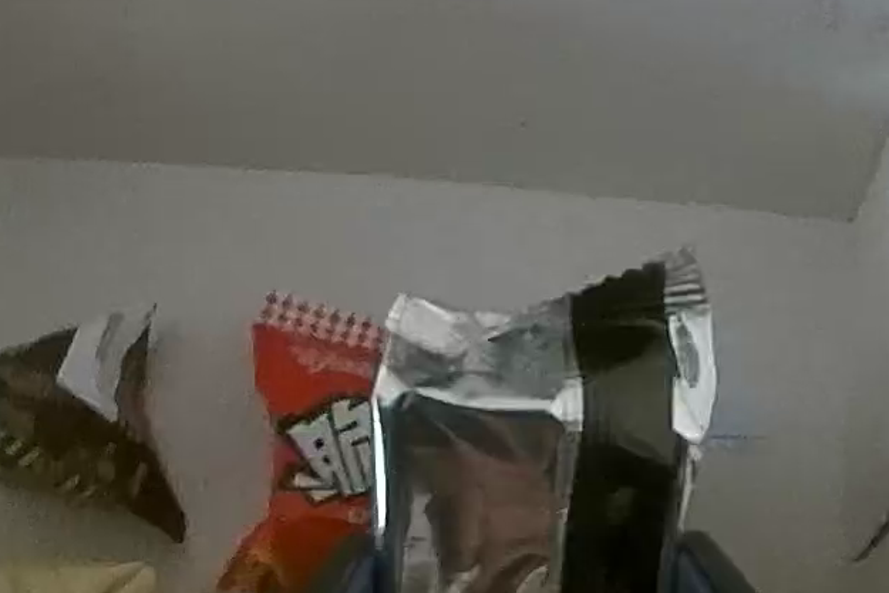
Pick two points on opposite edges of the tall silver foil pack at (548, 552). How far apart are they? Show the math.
Physical size ≈ 3.5 cm
Endpoints: (381, 552), (670, 552)
Size in the image = 670 - 381 = 289 px
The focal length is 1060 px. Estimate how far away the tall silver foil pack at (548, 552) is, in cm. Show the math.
Distance = focal length * physical size / size in the image = 1060 * 3.5 / 289 = 12.8 cm
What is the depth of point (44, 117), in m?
0.282
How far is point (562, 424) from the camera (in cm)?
12.4
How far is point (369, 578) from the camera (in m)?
0.121
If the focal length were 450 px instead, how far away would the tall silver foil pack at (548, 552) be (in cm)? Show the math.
Distance = focal length * physical size / size in the image = 450 * 3.5 / 289 = 5.4 cm
